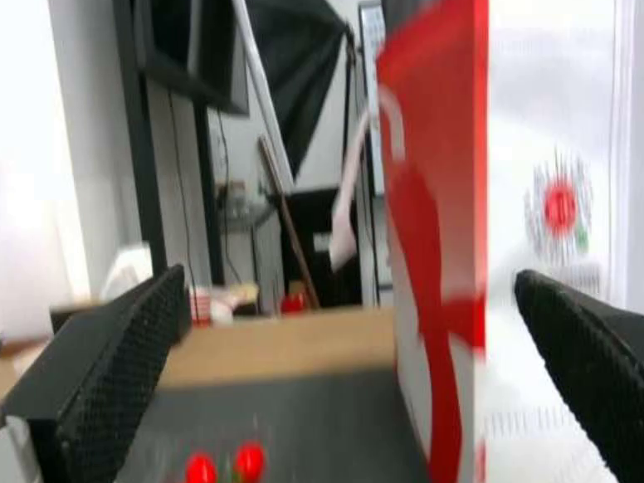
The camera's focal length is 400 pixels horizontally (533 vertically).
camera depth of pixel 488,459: 24.3 cm
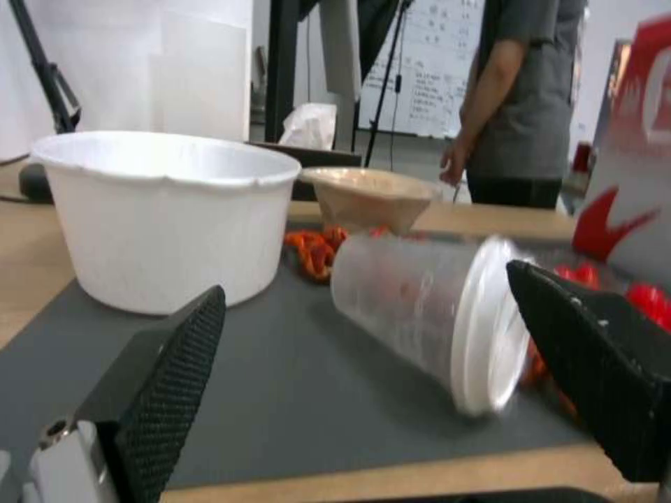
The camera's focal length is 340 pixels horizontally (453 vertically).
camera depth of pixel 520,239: 64.2 cm
